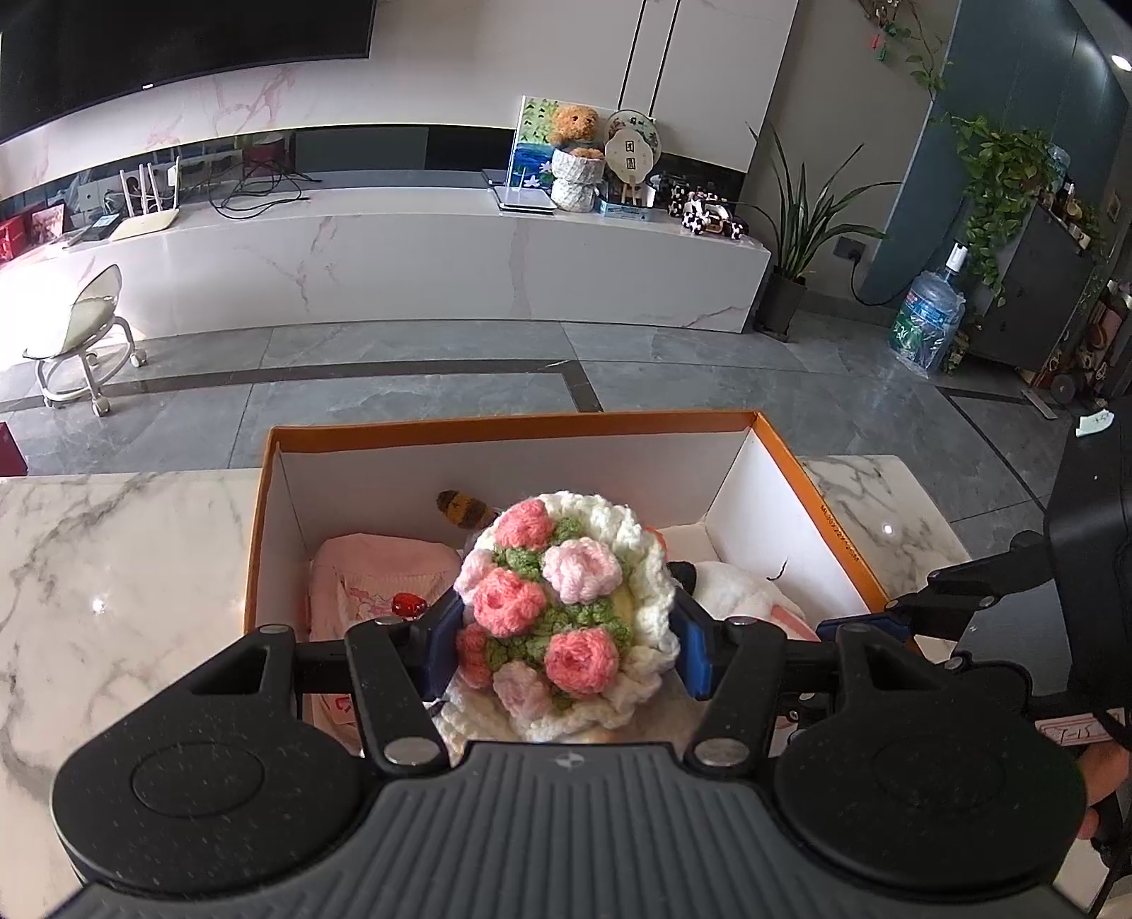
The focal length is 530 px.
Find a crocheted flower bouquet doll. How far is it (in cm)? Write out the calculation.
Location: (567, 592)
Edges: (463, 629), (672, 601)
Size in pixels = sqrt((672 - 463)^2 + (629 - 601)^2) = 211 px
Actual size: about 4.9 cm
Depth = focal length * actual size / size in pixels = 530 * 4.9 / 211 = 12.3 cm
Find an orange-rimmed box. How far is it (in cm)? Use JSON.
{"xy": [717, 476], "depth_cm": 36.4}
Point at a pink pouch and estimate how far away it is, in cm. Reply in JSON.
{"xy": [359, 572], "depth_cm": 27.2}
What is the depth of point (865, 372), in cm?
166.6
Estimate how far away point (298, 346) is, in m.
1.159
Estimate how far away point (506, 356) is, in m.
1.265
